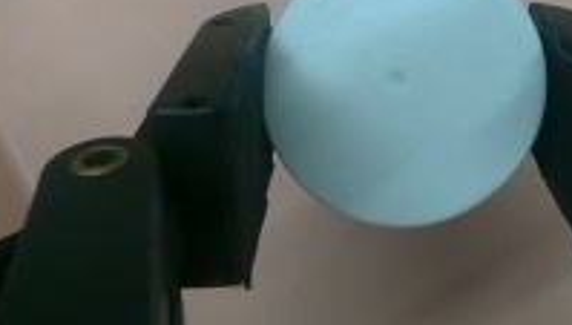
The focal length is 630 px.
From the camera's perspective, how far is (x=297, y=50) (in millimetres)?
90

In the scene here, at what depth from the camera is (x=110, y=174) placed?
0.08 meters

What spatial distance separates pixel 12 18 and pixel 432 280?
0.13 meters

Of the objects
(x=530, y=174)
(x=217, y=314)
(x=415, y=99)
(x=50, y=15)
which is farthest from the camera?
(x=50, y=15)

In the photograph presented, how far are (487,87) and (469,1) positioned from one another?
1.2cm

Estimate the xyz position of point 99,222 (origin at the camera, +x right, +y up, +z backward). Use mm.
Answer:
(-19, -6, -68)

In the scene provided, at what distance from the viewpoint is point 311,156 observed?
0.09 m

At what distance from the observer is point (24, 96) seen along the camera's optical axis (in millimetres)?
173

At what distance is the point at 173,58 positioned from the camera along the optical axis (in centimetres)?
15.9

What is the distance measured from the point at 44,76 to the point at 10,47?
0.01 metres

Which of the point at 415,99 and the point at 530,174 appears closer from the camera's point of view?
the point at 415,99

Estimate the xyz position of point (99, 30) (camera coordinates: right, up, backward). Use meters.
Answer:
(-0.048, 0.035, -0.167)

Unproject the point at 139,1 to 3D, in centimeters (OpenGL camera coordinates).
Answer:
(-3.7, 4.2, -16.4)

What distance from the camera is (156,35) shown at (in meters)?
0.16

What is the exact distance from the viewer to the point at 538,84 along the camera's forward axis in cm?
8.4

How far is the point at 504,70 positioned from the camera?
0.269 ft

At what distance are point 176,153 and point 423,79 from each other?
0.03 metres

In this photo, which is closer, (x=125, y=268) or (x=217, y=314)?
(x=125, y=268)

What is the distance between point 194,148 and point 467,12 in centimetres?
4.1

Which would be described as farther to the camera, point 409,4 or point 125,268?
point 409,4

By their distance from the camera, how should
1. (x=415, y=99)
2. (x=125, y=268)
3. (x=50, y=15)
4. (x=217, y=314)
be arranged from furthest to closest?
(x=50, y=15) > (x=217, y=314) > (x=415, y=99) > (x=125, y=268)

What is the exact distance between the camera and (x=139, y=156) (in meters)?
0.08

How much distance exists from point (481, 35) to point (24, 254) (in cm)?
6.0
